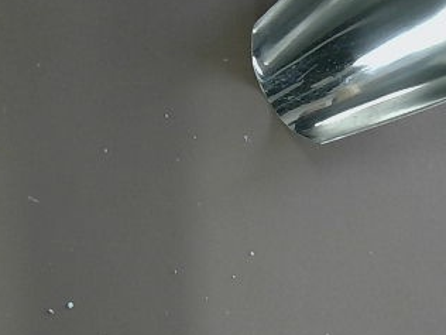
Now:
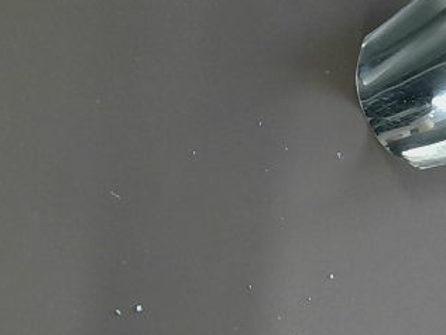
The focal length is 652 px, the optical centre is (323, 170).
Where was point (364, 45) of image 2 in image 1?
[256, 31]
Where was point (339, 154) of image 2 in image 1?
[246, 137]
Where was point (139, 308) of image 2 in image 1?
[70, 305]
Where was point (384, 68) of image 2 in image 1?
[283, 46]
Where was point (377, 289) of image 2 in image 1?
[296, 259]
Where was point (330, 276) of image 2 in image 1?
[251, 253]
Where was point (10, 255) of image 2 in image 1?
out of view
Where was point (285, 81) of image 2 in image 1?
[186, 71]
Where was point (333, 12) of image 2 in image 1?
[225, 0]
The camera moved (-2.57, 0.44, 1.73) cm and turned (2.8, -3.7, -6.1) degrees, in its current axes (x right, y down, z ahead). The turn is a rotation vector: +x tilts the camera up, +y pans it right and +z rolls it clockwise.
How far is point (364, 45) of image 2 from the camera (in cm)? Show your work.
Match in image 1: (256, 31)
Lens distortion: small
Corrected for the turn = (256, 31) rotated by (-2.8, 3.7, 6.1) degrees = (312, 60)
Shift in x = 312 − 364 = -52 px
Pixels from centre = 312 − 323 = -11 px
Depth = (focal length × move right − pixels from centre × move ahead) ÷ shift = (652 × (-2.57) − (-11) × 1.73) ÷ (-52) = (-1675.64 − (-19.03)) ÷ (-52) = -1656.61 ÷ (-52) = 31.9 cm
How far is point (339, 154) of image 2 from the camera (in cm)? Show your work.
Match in image 1: (246, 137)
Lens distortion: small
Corrected for the turn = (246, 137) rotated by (-2.8, 3.7, 6.1) degrees = (291, 163)
Shift in x = 291 − 339 = -48 px
Pixels from centre = 291 − 323 = -32 px
Depth = (focal length × move right − pixels from centre × move ahead) ÷ shift = (652 × (-2.57) − (-32) × 1.73) ÷ (-48) = (-1675.64 − (-55.36)) ÷ (-48) = -1620.28 ÷ (-48) = 33.8 cm
